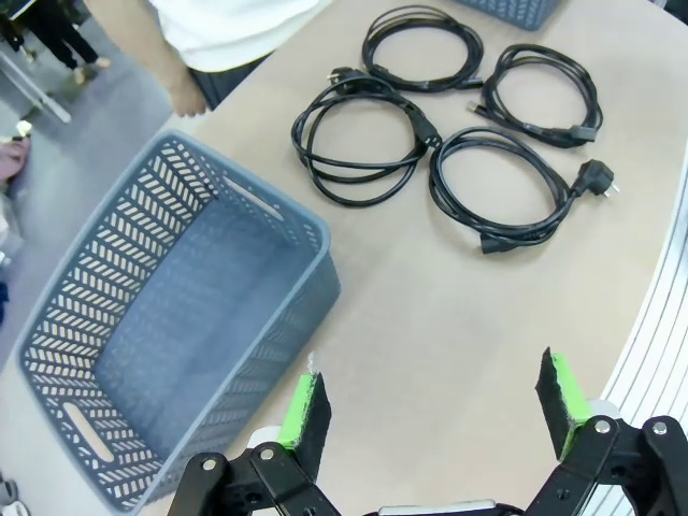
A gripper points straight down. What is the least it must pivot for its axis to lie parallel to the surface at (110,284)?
4°.
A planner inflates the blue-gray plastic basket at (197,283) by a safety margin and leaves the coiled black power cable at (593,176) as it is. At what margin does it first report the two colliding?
123 millimeters.
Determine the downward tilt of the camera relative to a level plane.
69°.
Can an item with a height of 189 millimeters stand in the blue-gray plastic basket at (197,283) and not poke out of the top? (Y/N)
N.
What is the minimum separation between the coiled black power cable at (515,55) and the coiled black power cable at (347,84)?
66 millimeters.
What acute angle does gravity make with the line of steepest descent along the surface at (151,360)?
89°.
